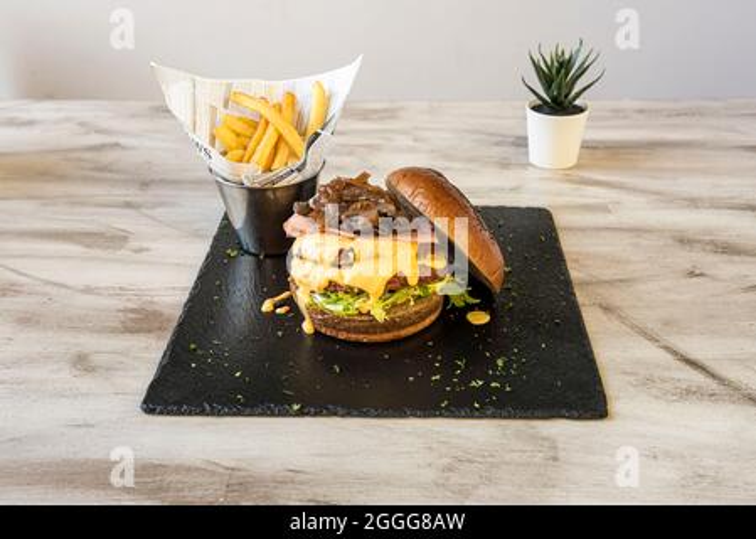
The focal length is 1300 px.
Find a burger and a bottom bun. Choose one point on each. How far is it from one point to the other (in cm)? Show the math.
Burger: at (386, 255), depth ~ 89.9 cm
Bottom bun: at (378, 329), depth ~ 92.1 cm
Offset in the image plane ~ 5.2 cm
Depth offset = 92.1 - 89.9 = 2.2 cm
Straight-line distance = sqrt(offset in the image plane**2 + depth offset**2) = sqrt(5.2**2 + 2.2**2) = 5.6 cm
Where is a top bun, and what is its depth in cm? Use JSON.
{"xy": [450, 206], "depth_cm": 94.4}
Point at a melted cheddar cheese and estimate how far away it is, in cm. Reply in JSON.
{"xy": [357, 263], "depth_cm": 90.0}
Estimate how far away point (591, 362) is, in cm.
89.9
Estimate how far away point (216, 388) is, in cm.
87.9
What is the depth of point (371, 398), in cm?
86.6
